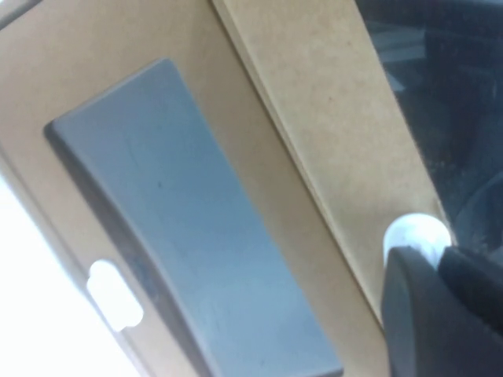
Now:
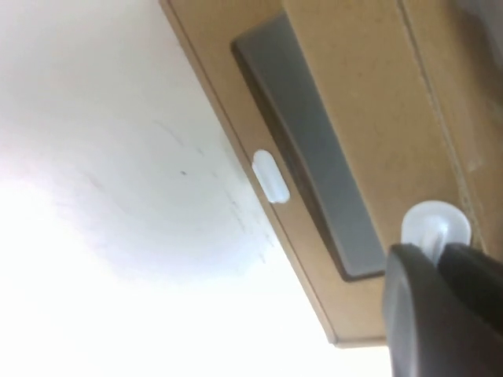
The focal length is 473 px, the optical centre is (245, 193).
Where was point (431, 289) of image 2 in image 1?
on the gripper
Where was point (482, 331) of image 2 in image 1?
on the gripper
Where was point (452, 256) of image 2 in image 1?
on the gripper
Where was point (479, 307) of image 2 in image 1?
on the gripper
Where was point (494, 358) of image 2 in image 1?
on the gripper
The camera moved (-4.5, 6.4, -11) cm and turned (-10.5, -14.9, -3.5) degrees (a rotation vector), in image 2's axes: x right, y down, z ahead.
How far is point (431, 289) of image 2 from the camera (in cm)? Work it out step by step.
Match in image 1: it moves with the camera, so can't triangulate
Depth by eye ≈ 8.9 cm
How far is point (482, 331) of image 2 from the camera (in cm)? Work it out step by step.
Match in image 1: it moves with the camera, so can't triangulate
Depth by eye ≈ 7.2 cm
